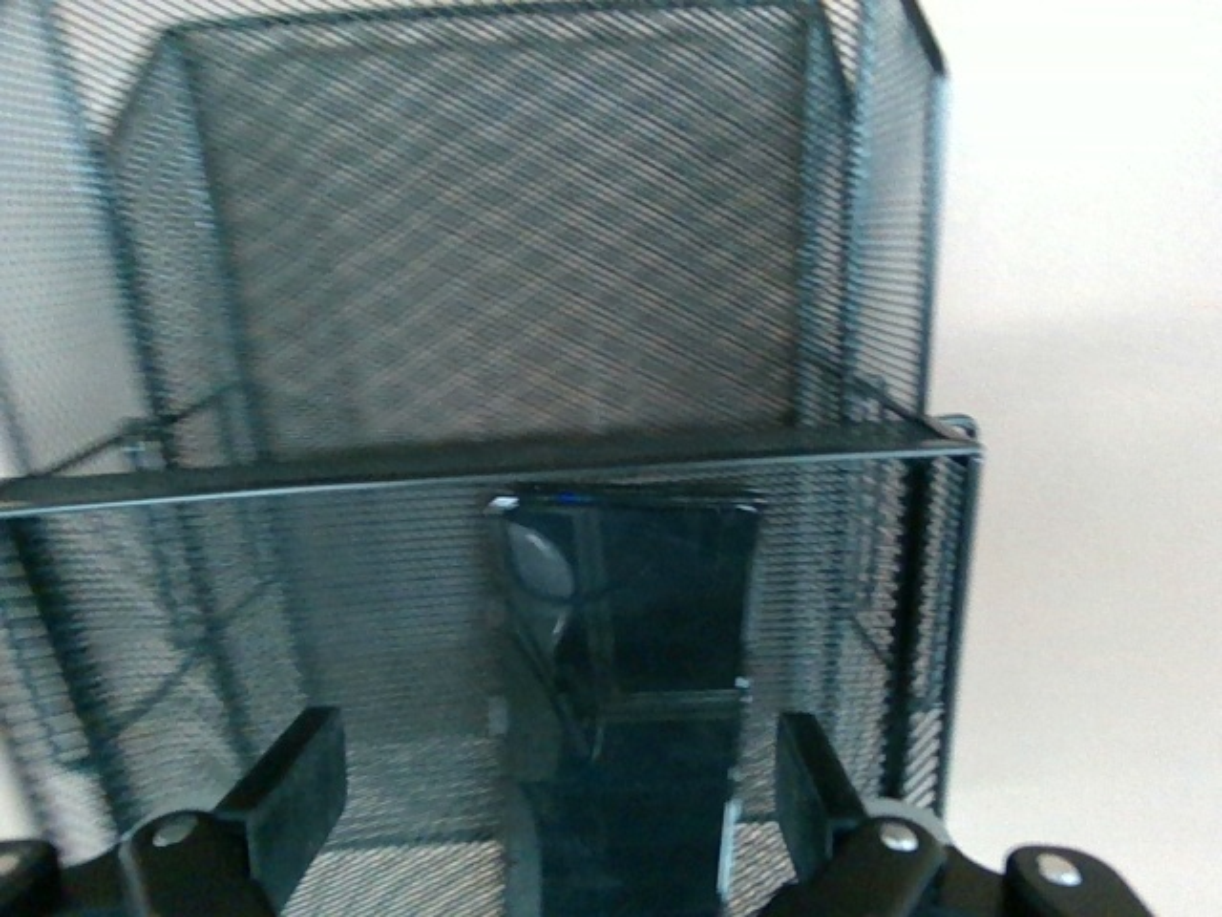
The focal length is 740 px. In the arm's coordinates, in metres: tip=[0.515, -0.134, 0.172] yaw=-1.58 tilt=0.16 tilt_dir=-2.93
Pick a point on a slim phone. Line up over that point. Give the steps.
Slim phone: pixel (629, 652)
Spot straight below the gripper: (569, 640)
Gap right in the image ≈ 0.017 m
Gap up in the image ≈ -0.004 m
Image right, in the arm's axes = (cos(yaw), sin(yaw)) = (cos(-1.58), sin(-1.58)) = (-0.009, -1.000)
Image up, in the arm's axes = (-sin(yaw), cos(yaw)) = (1.000, -0.009)
Move = gap right × image right + gap up × image up = 0.017 × (-0.009, -1.000) + (-0.004) × (1.000, -0.009) = (-0.004, -0.017) m
Target = tip + move = (0.515, -0.134) + (-0.004, -0.017) = (0.511, -0.151) m
Distance to move = √((-0.004)² + (-0.017)²) = 0.017 m
Lined up before moving (within 0.02 m)? 0.017 < 0.02, so yes
